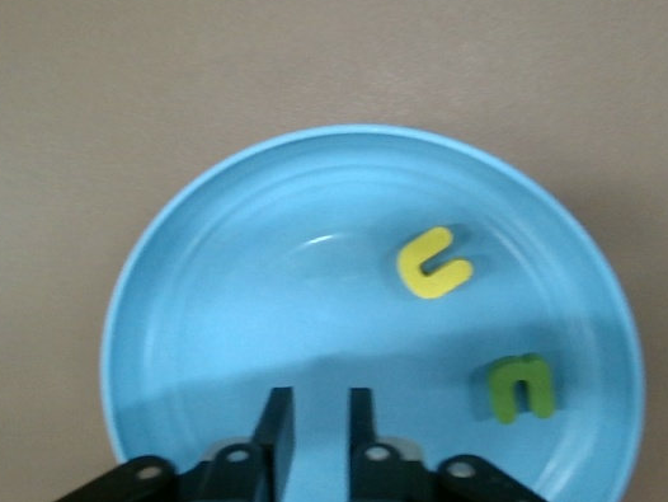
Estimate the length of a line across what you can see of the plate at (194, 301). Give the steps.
Actual size ≈ 19.0 cm
Edges: (104, 327), (633, 327)
Size in the image = 633 − 104 = 529 px
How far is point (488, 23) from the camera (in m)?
0.186
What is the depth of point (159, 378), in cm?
20.2
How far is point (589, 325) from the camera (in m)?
0.178
